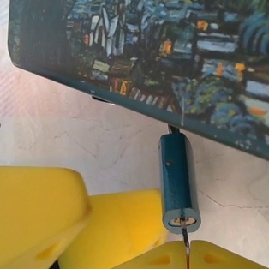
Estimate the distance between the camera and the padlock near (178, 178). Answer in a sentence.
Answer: I'd estimate 9.6 cm.
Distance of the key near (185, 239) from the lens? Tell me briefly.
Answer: Estimated at 9.1 cm.
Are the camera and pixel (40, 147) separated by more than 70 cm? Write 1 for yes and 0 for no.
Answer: 0
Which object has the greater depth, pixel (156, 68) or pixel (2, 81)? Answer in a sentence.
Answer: Pixel (2, 81) is deeper.
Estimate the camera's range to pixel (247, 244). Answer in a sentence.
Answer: The depth is 14.0 cm.
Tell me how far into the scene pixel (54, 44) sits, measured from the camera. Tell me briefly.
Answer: Maybe 11.6 cm.
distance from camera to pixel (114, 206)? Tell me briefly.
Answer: Approximately 14.3 cm.
